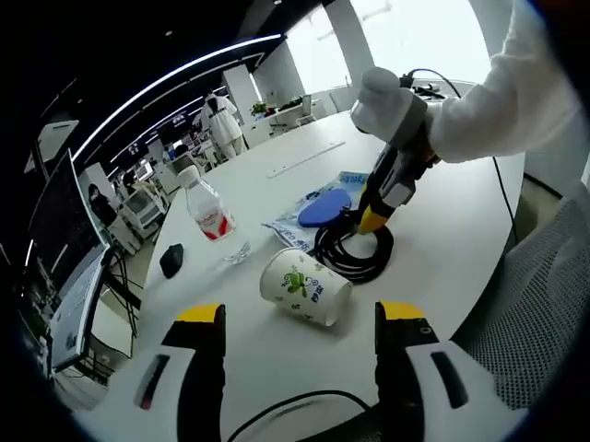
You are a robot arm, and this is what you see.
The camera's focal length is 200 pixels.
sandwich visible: False.
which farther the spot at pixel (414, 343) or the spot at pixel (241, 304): spot at pixel (241, 304)
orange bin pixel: No orange bin in this image.
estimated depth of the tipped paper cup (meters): 0.2
